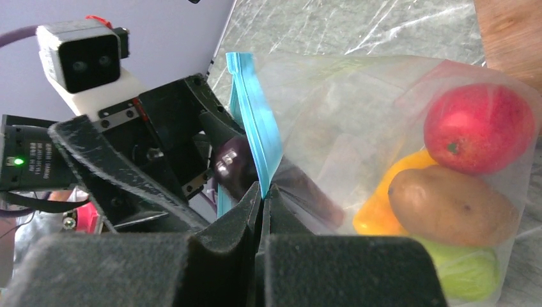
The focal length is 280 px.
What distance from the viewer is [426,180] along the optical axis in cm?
23.1

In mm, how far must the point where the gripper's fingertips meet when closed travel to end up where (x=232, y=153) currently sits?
69

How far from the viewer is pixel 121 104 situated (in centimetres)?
21.4

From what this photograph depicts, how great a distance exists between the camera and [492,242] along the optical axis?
0.715 ft

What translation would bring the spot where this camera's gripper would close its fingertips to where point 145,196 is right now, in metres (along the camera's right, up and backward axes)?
(-0.074, -0.009, -0.020)

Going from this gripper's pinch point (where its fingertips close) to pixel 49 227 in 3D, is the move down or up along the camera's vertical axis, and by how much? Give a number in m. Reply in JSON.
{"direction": "down", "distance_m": 0.292}

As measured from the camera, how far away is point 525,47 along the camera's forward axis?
245mm

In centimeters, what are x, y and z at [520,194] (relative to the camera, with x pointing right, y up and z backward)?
(21.2, -3.6, -23.7)

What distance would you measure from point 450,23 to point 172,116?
30.7 centimetres

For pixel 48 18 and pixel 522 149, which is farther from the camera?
pixel 48 18

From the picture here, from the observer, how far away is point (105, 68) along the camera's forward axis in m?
0.205

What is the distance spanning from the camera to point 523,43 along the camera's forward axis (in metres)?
0.246

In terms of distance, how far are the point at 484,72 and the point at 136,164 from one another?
32.0cm

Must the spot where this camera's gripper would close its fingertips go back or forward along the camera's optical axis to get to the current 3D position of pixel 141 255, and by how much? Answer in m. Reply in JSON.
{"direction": "back", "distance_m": 0.118}

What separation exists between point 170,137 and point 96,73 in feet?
0.230

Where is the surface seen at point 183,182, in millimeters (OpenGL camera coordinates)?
(-81, -27, -244)

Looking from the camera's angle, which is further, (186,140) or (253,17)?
(253,17)

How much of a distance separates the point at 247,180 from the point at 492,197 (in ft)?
0.646

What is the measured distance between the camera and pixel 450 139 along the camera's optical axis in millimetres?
227

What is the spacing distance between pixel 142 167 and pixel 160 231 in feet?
0.187

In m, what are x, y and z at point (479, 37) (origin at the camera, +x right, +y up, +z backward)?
(0.208, 0.117, -0.281)

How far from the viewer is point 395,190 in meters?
0.239

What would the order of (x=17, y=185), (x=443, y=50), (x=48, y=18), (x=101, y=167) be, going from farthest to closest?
(x=48, y=18) > (x=443, y=50) > (x=17, y=185) > (x=101, y=167)

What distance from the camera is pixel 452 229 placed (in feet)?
0.719

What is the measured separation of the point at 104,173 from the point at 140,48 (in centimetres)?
54.3

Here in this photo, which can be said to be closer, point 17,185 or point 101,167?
point 101,167

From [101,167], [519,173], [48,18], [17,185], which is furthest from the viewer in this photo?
[48,18]
